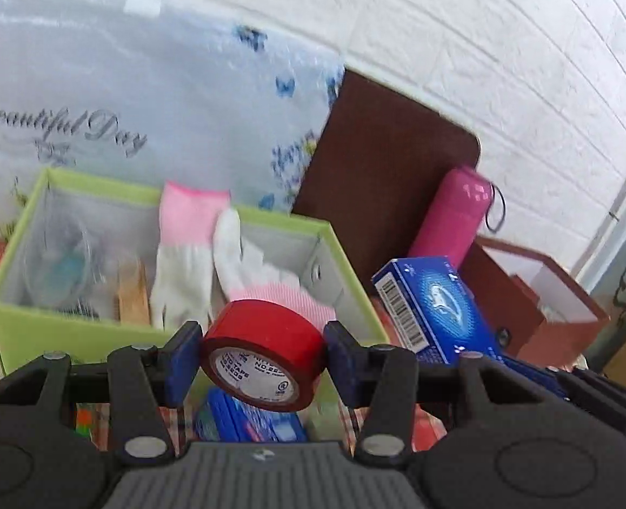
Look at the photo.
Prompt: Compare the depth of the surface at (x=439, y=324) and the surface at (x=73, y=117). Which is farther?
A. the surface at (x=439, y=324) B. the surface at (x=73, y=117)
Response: B

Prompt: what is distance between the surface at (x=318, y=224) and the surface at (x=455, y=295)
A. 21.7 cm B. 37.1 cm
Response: A

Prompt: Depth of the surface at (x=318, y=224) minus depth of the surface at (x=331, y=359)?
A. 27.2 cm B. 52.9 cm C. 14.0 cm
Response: A

